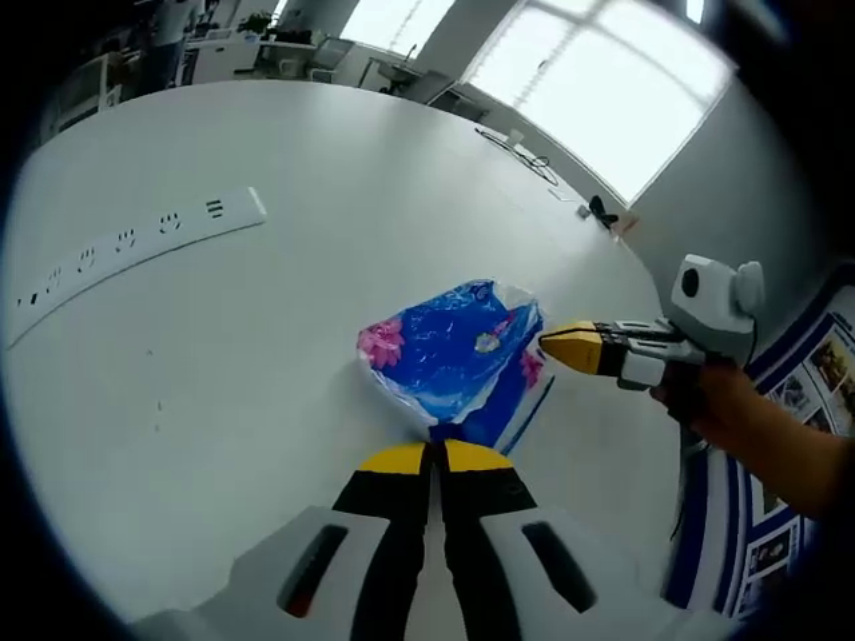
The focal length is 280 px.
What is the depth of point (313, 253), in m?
0.19
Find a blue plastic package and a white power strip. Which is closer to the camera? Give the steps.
Blue plastic package: at (456, 357), depth ~ 14.7 cm
White power strip: at (235, 210), depth ~ 17.3 cm
Depths: 14.7 < 17.3
Closer: blue plastic package
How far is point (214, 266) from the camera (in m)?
0.14
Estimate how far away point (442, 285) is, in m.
0.24
